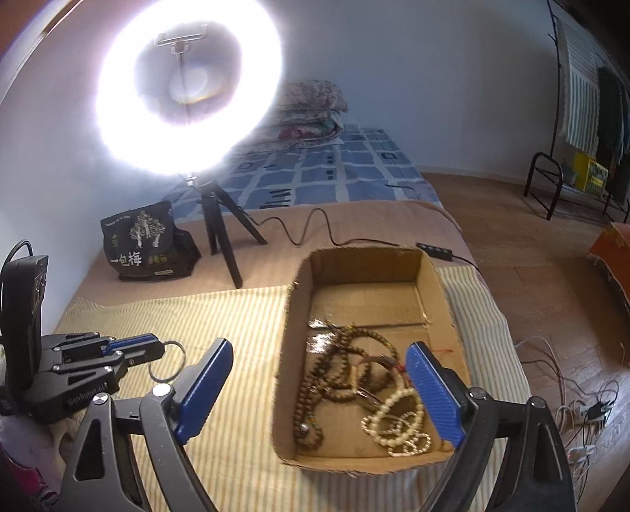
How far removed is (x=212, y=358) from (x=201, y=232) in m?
0.52

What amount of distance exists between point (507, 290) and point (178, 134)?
3.407ft

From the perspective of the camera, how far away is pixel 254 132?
0.95 m

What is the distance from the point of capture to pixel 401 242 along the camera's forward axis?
1.402 ft

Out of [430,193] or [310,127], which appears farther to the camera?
[310,127]

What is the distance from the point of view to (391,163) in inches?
31.00

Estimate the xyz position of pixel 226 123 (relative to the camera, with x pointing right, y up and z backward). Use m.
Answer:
(-0.119, 0.197, -0.259)

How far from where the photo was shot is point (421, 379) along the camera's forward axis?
0.299 feet

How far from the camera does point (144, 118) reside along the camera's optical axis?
0.738ft

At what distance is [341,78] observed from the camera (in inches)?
43.54

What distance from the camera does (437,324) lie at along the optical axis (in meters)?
0.26

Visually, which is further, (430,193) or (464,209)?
(464,209)

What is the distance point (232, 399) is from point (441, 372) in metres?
0.25

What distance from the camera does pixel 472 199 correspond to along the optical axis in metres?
1.18

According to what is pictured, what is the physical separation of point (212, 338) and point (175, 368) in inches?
2.95

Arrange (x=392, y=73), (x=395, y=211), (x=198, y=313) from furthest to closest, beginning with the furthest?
(x=392, y=73)
(x=395, y=211)
(x=198, y=313)

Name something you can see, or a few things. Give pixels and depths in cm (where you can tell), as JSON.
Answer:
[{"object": "cream bead necklace", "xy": [397, 425]}, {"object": "bangle", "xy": [167, 364]}, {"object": "cardboard box", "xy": [438, 292], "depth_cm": 26.4}, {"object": "tripod", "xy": [220, 236], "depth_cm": 36.6}, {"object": "black bag", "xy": [145, 244], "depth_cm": 39.0}]

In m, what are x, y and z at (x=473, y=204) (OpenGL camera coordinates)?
(0.894, 0.395, -1.137)
